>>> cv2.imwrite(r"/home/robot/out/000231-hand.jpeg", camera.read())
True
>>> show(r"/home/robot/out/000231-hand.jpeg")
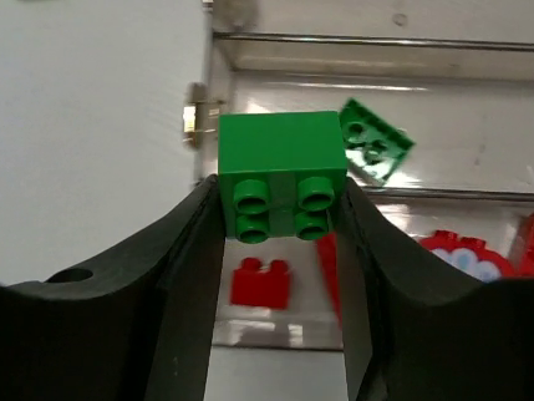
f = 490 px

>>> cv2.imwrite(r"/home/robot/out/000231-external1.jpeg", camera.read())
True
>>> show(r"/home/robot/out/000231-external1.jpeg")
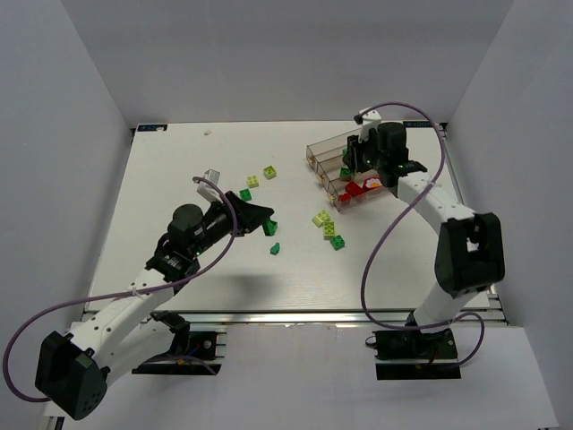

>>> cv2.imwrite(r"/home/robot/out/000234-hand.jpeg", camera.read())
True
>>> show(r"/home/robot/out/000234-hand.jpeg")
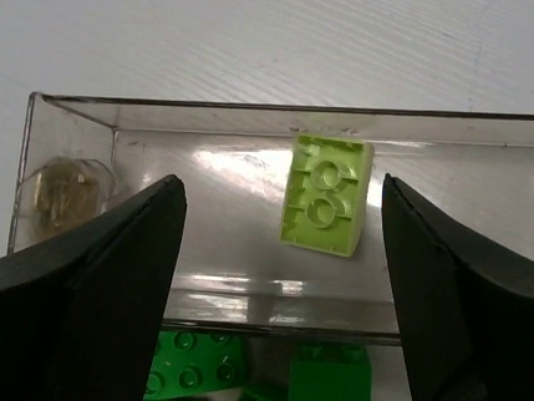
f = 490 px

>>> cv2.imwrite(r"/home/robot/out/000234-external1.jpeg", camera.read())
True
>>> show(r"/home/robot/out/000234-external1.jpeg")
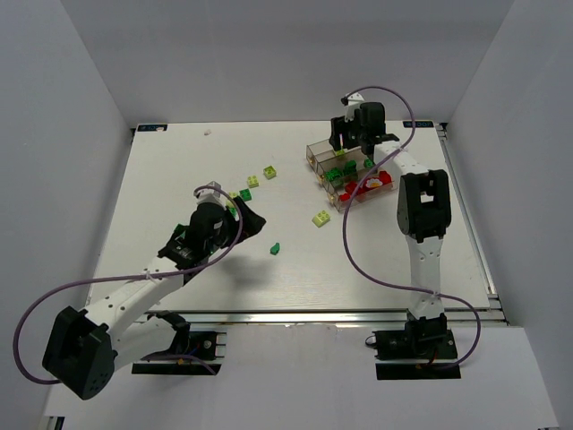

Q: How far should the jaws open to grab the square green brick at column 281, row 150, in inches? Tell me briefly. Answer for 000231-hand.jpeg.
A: It measures about 1.3 inches.
